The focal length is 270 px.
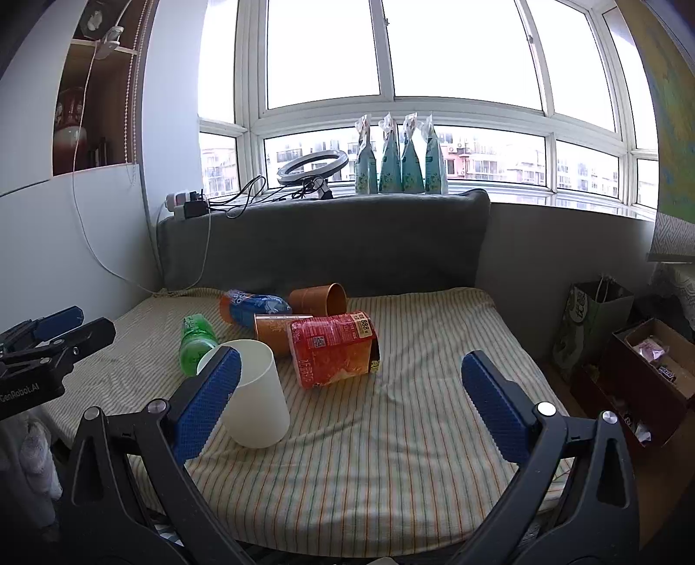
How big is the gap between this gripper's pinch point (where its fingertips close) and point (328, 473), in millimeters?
154

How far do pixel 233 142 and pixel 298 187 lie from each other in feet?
2.047

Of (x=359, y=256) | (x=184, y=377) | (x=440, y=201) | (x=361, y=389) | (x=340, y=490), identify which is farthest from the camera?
(x=359, y=256)

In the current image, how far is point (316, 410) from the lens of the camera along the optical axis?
269 mm

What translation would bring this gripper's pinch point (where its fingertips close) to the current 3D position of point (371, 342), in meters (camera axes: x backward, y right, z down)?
(-0.158, 0.023, 0.038)

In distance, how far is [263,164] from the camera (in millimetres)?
1266

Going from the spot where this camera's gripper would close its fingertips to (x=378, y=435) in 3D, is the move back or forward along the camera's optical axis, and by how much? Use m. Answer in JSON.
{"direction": "forward", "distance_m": 0.100}

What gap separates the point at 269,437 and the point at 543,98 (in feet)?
5.649

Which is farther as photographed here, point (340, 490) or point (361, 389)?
point (361, 389)

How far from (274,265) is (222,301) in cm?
17.6

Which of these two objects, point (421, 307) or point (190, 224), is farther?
point (190, 224)

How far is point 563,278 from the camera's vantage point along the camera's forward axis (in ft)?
1.669

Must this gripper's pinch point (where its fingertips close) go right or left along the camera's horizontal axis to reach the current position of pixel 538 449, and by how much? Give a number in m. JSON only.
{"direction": "right", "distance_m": 0.047}

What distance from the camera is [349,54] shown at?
1012mm

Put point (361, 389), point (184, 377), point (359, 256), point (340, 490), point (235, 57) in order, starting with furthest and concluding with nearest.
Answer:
point (235, 57)
point (359, 256)
point (184, 377)
point (361, 389)
point (340, 490)

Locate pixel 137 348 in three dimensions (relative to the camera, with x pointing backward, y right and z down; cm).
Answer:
(-37.2, -39.7, 13.8)

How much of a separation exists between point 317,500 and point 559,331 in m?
0.701

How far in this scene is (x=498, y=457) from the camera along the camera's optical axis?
0.177 metres

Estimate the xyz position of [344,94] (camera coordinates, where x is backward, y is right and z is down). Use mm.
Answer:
(-1104, -24, -890)

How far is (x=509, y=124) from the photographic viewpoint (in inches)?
39.86

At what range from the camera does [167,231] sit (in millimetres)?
606

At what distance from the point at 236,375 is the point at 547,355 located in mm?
809

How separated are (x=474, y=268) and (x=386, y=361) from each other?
0.324 metres

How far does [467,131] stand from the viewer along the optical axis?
3.609ft

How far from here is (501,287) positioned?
54.4 centimetres

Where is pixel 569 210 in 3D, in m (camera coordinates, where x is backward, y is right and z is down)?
(-0.456, 0.516, -0.151)

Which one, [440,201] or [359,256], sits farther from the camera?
[359,256]
